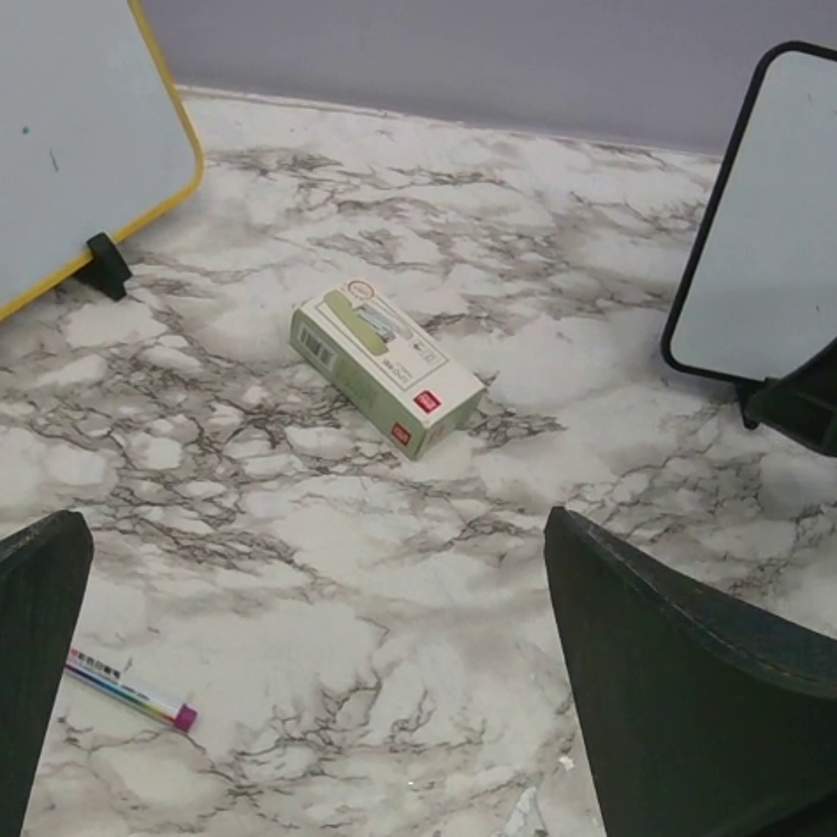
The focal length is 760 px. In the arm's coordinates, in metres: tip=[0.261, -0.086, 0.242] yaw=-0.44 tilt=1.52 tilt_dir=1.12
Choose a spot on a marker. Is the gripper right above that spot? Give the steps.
Marker: at (88, 669)
Spot straight below the gripper: (214, 790)
Gap right in the picture ~ -0.060 m
Gap up in the picture ~ 0.046 m
Picture right, in the arm's axes = (cos(yaw), sin(yaw)) = (cos(-0.44), sin(-0.44)) = (0.905, -0.426)
Picture up, in the arm's axes = (-sin(yaw), cos(yaw)) = (0.426, 0.905)
Move = gap right * picture right + gap up * picture up = -0.060 * (0.905, -0.426) + 0.046 * (0.426, 0.905) = (-0.035, 0.067) m
New position = tip + move = (0.261, -0.086) + (-0.035, 0.067) = (0.226, -0.019) m
Length of the move = sqrt((-0.035)**2 + 0.067**2) = 0.076 m
Lined up (within 0.02 m)? 0.076 >= 0.02, so no
